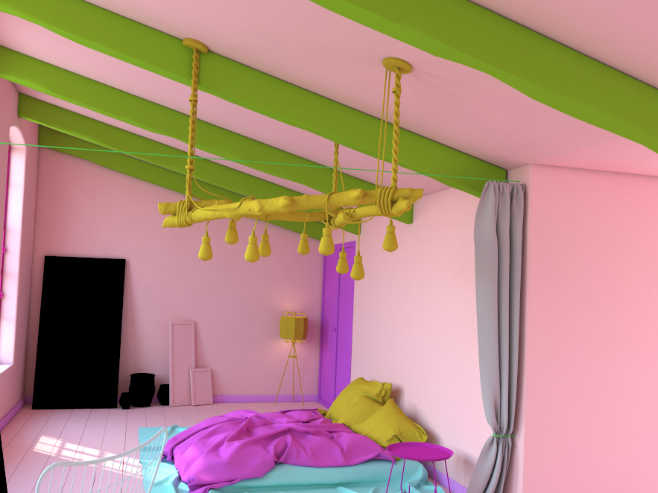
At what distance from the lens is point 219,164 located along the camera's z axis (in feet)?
28.8

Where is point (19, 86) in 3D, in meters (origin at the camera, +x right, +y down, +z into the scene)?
(-3.65, -1.89, 7.83)

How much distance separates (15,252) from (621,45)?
7926 millimetres

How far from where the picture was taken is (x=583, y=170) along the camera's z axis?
17.8ft

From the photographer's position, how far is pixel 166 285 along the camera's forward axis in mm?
10307

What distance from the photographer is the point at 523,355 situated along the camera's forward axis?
5229 mm

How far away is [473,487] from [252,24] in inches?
153

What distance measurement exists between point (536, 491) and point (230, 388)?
20.5 ft

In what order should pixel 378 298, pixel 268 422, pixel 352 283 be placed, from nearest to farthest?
1. pixel 268 422
2. pixel 378 298
3. pixel 352 283

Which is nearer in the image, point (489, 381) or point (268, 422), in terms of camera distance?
point (489, 381)

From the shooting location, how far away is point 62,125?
325 inches

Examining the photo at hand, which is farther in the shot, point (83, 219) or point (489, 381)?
point (83, 219)

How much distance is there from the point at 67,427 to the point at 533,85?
23.6 ft

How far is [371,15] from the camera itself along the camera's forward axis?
3167mm

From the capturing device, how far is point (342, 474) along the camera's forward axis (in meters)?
6.20

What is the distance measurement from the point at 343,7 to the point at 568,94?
124 centimetres

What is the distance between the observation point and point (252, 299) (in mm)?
10667

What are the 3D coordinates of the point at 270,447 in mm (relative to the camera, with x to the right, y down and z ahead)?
(-544, 1879, 6141)

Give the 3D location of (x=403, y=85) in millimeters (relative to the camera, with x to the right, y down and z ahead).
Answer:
(508, -1099, 4532)

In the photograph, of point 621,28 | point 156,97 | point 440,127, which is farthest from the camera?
point 156,97

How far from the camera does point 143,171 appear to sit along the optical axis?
10.2 meters

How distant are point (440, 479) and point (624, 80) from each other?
4343 mm

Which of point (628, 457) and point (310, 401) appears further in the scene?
point (310, 401)
